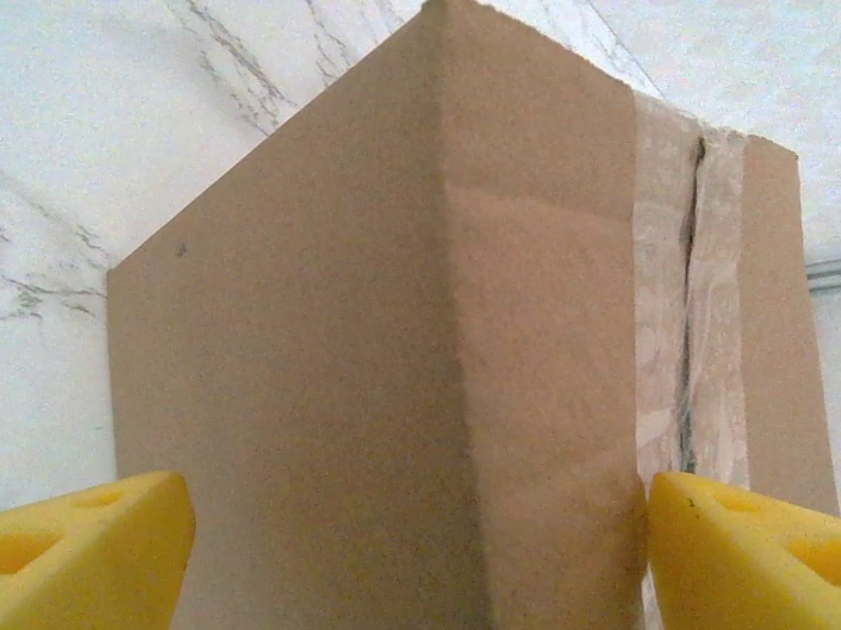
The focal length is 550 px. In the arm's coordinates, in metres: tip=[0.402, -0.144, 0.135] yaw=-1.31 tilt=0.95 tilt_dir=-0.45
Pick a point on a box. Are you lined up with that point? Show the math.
Box: at (496, 290)
Spot straight below the gripper: (413, 504)
Gap right in the image ≈ -0.013 m, after correcting for the viewing angle (in raw pixels, the point is right of the landing spot)
Gap up in the image ≈ 0.030 m
Image right, in the arm's axes = (cos(yaw), sin(yaw)) = (cos(-1.31), sin(-1.31)) = (0.258, -0.966)
Image up, in the arm's axes = (-sin(yaw), cos(yaw)) = (0.966, 0.258)
Move = gap right × image right + gap up × image up = -0.013 × (0.258, -0.966) + 0.030 × (0.966, 0.258) = (0.026, 0.020) m
Goal = tip + move = (0.402, -0.144) + (0.026, 0.020) = (0.428, -0.124) m
Length of the move = √(0.026² + 0.020²) = 0.033 m
Lined up (within 0.02 m)? 0.033 ≥ 0.02, so no
